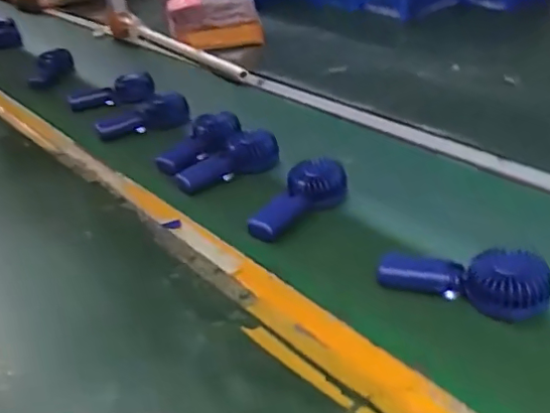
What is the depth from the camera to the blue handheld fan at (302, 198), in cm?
82.6
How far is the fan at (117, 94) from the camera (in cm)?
118.7
